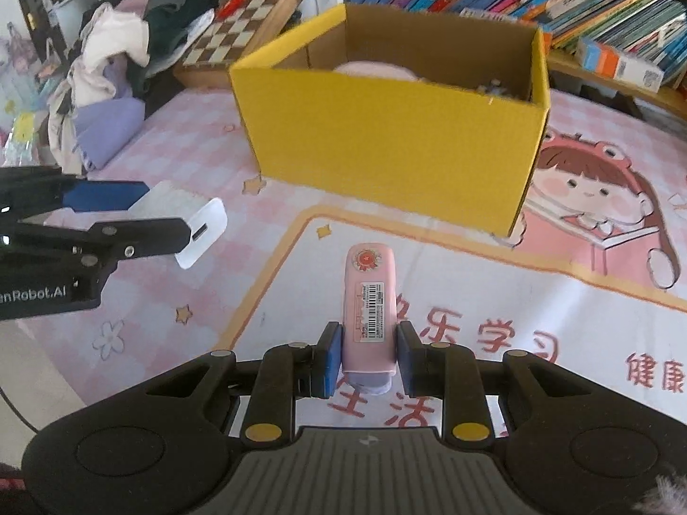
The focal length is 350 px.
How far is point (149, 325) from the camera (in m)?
0.237
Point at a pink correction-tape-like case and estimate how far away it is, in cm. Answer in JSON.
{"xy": [369, 354], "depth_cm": 14.0}
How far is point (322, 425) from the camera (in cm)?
19.0
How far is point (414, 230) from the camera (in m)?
0.279
